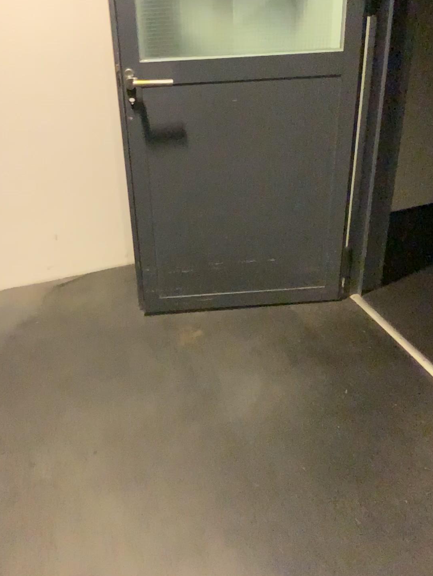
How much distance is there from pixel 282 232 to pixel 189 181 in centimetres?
45

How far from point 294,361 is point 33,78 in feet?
5.11

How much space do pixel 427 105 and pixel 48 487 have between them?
2648 millimetres

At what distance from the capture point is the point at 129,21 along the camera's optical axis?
2157mm

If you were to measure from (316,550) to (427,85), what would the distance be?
2.48 meters

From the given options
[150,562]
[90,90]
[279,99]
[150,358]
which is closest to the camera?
[150,562]

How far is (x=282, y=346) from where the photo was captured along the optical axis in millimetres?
2536

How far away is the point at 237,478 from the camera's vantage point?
1.97m

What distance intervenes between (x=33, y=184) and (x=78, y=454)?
1.30m

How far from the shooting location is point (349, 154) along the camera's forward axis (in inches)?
97.1

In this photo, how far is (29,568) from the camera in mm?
1719

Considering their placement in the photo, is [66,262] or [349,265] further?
[66,262]

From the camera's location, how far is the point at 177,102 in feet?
7.53

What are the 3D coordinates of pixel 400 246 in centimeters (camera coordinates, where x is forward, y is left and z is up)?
(321, -91, 20)

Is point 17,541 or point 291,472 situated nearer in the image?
point 17,541

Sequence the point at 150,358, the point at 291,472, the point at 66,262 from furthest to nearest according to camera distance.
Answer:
the point at 66,262 → the point at 150,358 → the point at 291,472

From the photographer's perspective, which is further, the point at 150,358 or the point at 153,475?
the point at 150,358

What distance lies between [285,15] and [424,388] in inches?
54.8

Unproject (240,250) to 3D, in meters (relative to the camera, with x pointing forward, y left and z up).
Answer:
(2.63, -0.10, 0.16)

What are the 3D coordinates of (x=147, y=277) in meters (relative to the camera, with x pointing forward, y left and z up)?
(2.66, 0.29, 0.05)

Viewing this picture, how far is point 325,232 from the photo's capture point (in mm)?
2650

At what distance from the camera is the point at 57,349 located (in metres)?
2.57

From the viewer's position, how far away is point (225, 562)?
1.72 metres
